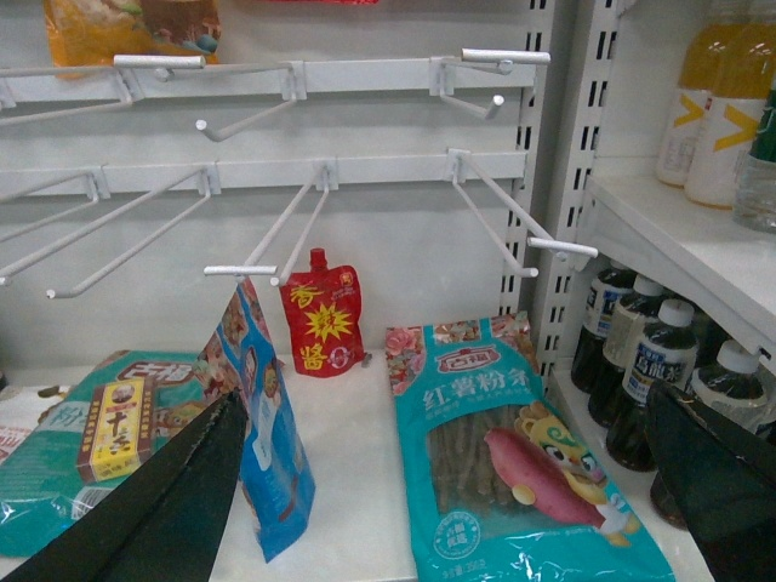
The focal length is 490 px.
Prompt: Is the red pouch near [321, 297] nearer the camera than the teal noodle bag near [513, 502], or is it the reverse?
Response: teal noodle bag

